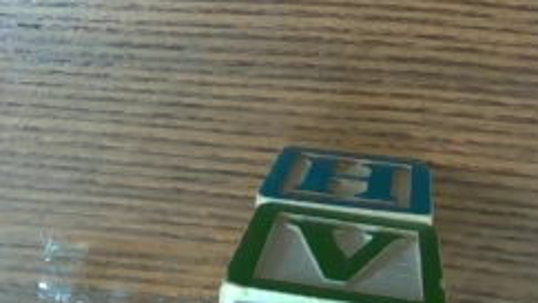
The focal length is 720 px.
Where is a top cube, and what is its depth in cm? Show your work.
Position in the image: (370, 184)
Edge pixels: (269, 175), (430, 192)
Span in the image = √((430 - 269)² + (192 - 175)²) = 162 px
True span ≈ 2.8 cm
Depth = focal length × true span / span in the image = 720 × 2.8 / 162 = 12.4 cm
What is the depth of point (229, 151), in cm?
14.9
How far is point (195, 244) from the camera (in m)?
0.158
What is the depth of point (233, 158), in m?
0.150
